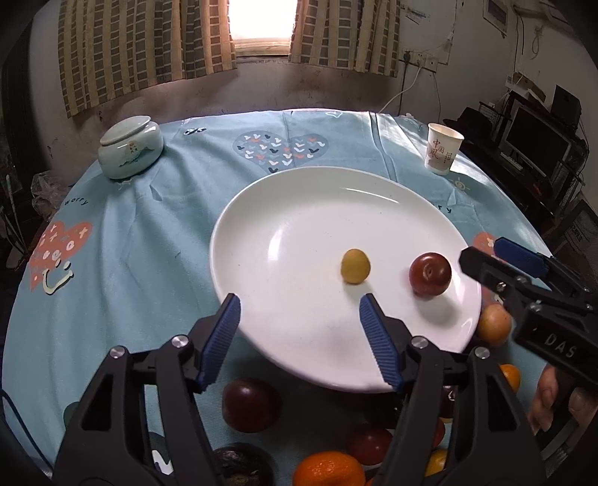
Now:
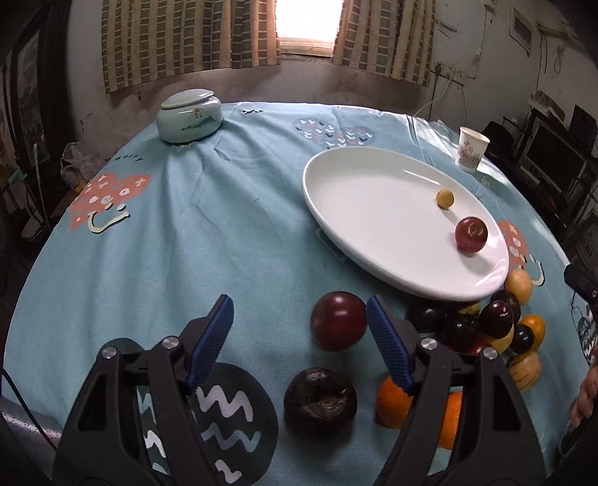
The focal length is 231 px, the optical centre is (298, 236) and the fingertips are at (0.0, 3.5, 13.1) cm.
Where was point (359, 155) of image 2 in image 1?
[295, 181]
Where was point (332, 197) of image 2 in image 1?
[253, 247]
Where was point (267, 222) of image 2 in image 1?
[186, 284]
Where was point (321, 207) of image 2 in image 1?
[239, 264]
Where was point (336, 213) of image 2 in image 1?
[256, 270]
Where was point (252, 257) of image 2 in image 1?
[173, 325]
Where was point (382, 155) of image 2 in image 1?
[326, 176]
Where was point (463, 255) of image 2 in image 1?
[420, 301]
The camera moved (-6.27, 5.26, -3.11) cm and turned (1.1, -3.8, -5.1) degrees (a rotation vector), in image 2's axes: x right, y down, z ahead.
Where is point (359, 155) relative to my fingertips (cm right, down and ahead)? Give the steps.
Same point in image 1: (295, 181)
Lens distortion: too large to triangulate
Depth ≈ 30.2 cm
Right of the camera ≈ 8.5 cm
Down from the camera ≈ -11.4 cm
Offset = (right, down, depth) − fingertips = (8.5, -11.4, 30.2) − (0.0, 3.5, 13.1) = (8.5, -14.9, 17.1) cm
Would the fingertips close on that exact spot? no
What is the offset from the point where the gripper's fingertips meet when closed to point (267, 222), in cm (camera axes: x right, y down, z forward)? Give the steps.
Same point in image 1: (186, 284)
Lens distortion: too large to triangulate
Depth ≈ 23.1 cm
Right of the camera = (x − centre x) × depth ÷ focal length = (267 − 298) × 23.1 ÷ 231 = -3.1 cm
Down from the camera = (y − centre y) × depth ÷ focal length = (222 − 236) × 23.1 ÷ 231 = -1.4 cm
Offset = (right, down, depth) − fingertips = (-3.1, -1.4, 23.1) − (0.0, 3.5, 13.1) = (-3.1, -4.9, 10.0) cm
Would the fingertips close on that exact spot? no
